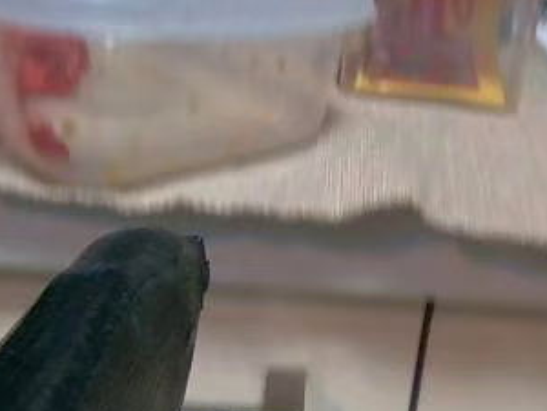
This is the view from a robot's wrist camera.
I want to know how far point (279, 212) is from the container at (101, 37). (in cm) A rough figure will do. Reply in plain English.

From point (279, 212) to the container at (101, 37) it is 7 centimetres.

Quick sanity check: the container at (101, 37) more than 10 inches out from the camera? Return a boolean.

False

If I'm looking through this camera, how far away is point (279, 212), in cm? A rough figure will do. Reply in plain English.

From the viewpoint of this photo, point (279, 212) is 23 centimetres away.

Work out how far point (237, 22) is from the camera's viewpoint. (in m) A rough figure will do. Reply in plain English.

In this image, the depth of point (237, 22) is roughly 0.23 metres.

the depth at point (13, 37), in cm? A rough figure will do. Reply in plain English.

The distance between the lens and point (13, 37) is 22 centimetres.

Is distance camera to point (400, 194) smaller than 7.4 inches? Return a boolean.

False

